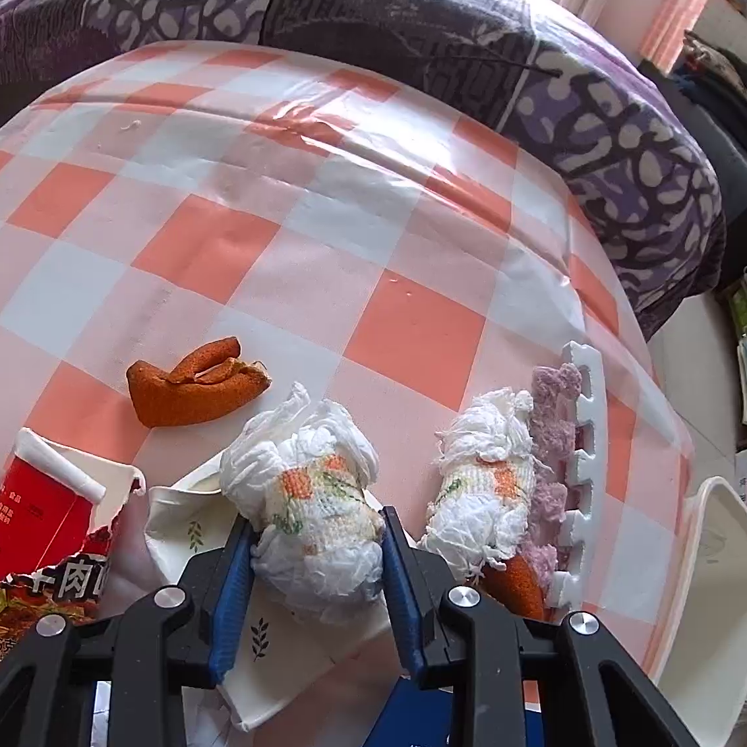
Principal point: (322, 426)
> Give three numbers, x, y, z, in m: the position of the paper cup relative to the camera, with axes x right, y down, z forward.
(-0.012, 0.063, 0.099)
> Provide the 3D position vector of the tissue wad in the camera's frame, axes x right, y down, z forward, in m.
(-0.001, 0.022, 0.096)
